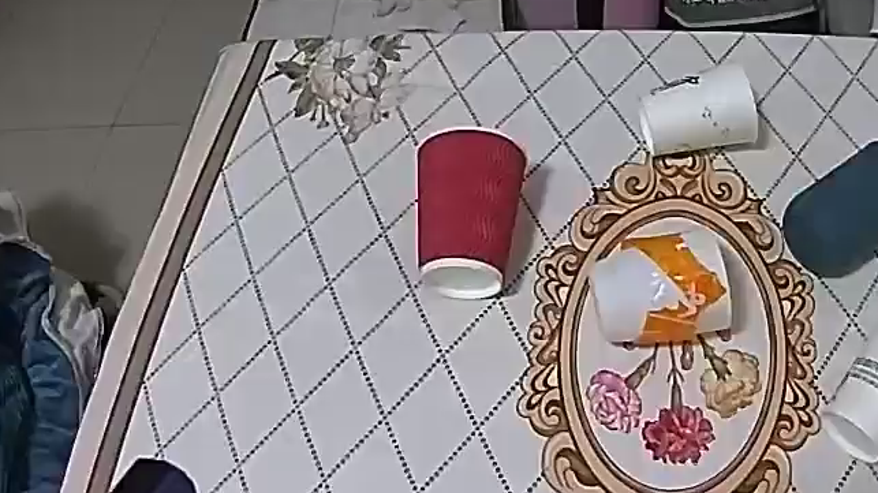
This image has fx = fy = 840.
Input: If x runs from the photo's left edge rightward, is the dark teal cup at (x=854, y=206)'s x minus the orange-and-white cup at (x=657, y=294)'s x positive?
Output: Yes
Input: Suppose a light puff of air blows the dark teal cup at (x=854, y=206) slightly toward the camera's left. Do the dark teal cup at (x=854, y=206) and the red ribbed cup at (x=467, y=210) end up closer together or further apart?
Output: Closer together
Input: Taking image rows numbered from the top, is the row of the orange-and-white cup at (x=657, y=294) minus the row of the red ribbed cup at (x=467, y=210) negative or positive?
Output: Positive
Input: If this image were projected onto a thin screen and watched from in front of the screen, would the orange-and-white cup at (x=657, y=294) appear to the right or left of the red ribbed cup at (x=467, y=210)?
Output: Right
